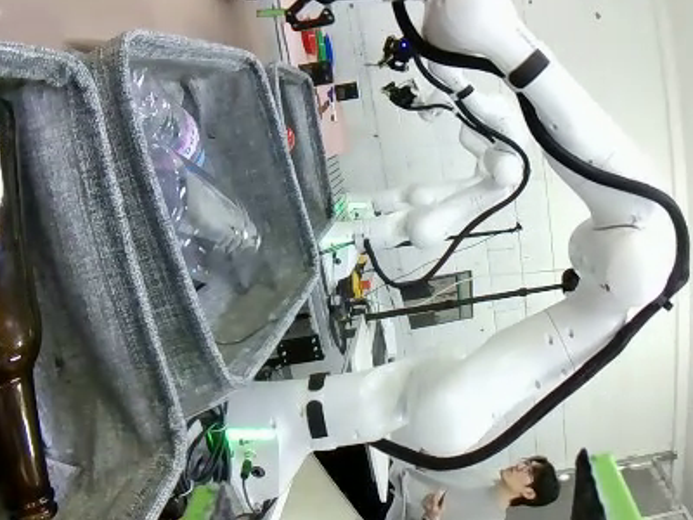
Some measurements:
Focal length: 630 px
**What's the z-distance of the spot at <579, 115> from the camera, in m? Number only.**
0.695

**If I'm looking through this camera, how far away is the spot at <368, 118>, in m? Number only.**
3.310

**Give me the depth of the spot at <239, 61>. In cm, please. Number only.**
53.3

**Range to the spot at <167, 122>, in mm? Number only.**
554

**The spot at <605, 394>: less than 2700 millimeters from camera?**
Nope

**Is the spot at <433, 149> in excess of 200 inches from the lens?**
Nope

